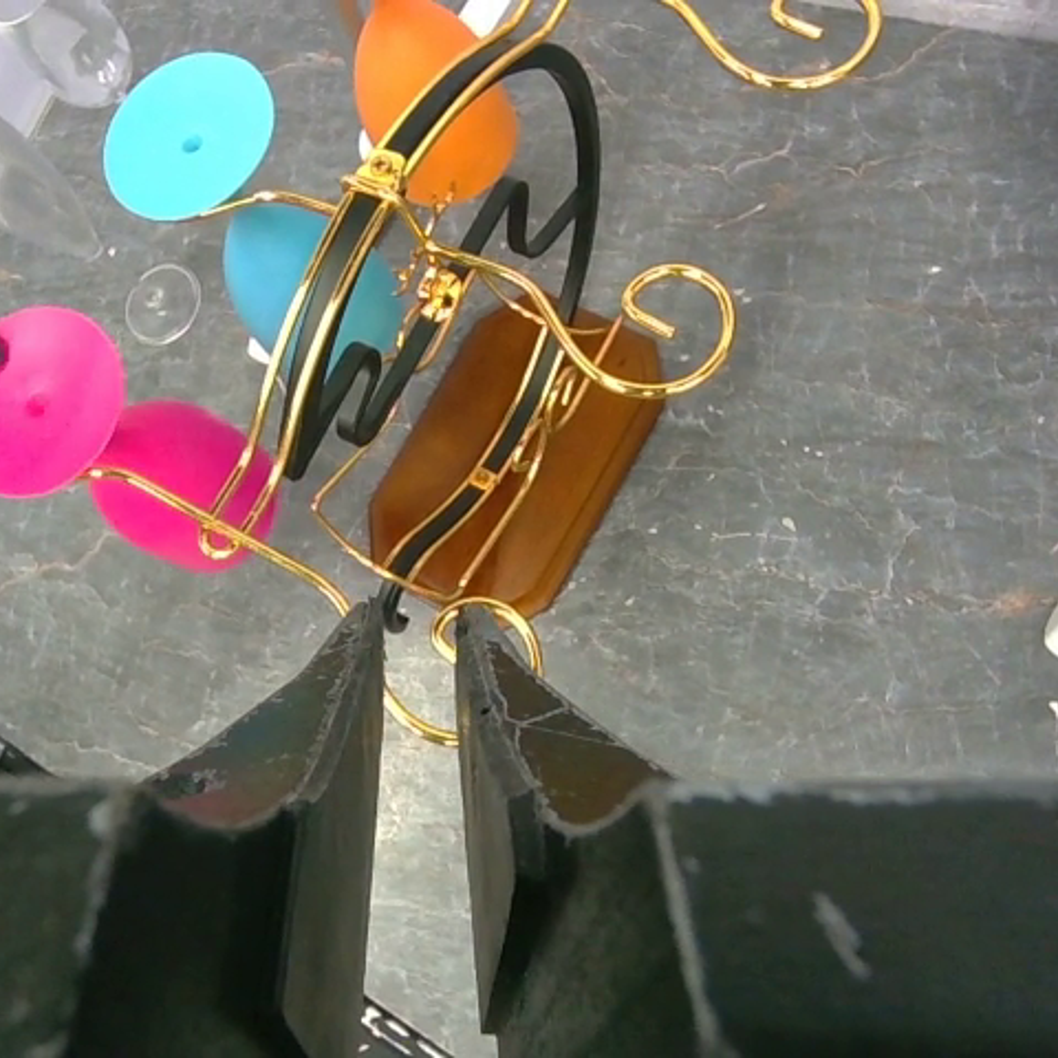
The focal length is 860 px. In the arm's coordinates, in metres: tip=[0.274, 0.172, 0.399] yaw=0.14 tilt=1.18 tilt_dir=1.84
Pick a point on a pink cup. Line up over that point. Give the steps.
Pink cup: pixel (170, 441)
Where the gripper would land: (625, 730)
Offset right in the image ≈ -0.174 m
Offset up in the image ≈ 0.120 m
Image right, in the arm's axes = (cos(yaw), sin(yaw)) = (cos(0.14), sin(0.14)) = (0.990, 0.140)
Image up, in the arm's axes = (-sin(yaw), cos(yaw)) = (-0.140, 0.990)
Move = offset right · image right + offset up · image up = -0.174 · (0.990, 0.140) + 0.120 · (-0.140, 0.990) = (-0.189, 0.094) m
New position = tip + move = (0.274, 0.172) + (-0.189, 0.094) = (0.085, 0.266) m
Distance to move = √((-0.189)² + 0.094²) = 0.211 m
Lined up already (within 0.02 m)? 0.211 ≥ 0.02, so no
